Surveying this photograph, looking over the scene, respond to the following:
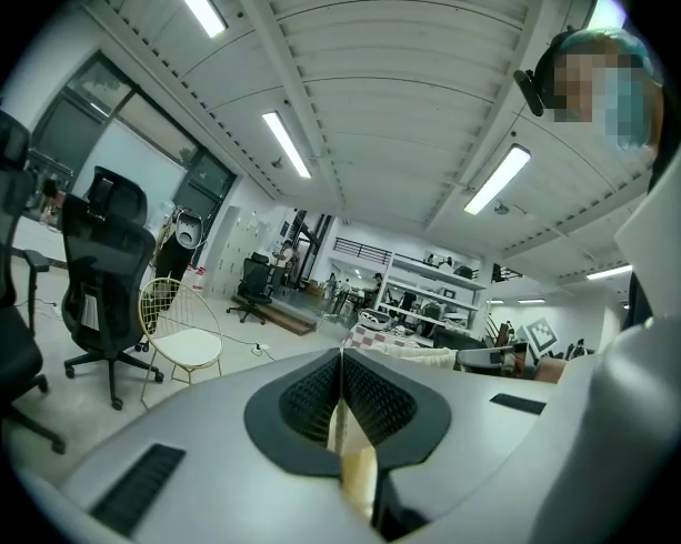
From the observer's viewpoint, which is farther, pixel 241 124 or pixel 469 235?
pixel 469 235

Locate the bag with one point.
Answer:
[427,355]

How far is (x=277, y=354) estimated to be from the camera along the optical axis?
190.9cm

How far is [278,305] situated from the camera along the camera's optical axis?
3.64 metres

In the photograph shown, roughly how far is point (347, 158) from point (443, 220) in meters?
2.22

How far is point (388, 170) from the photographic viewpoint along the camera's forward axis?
90.81 inches

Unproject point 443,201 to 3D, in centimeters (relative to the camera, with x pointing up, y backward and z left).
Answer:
(112.9, -232.0, -166.4)

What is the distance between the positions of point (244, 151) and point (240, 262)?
2340 millimetres

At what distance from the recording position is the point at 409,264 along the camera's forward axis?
2.92 metres

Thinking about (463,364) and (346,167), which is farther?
(346,167)

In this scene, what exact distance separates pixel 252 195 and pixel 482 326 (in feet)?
18.76

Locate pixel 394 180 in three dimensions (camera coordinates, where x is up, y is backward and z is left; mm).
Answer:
(1510, -2476, -901)

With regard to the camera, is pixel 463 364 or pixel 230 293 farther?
pixel 230 293

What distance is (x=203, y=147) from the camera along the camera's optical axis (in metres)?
2.15

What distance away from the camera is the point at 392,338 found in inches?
54.96

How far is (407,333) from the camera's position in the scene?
1.64 metres

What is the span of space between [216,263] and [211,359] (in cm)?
271.2

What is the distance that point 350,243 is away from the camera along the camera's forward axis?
6.45 m
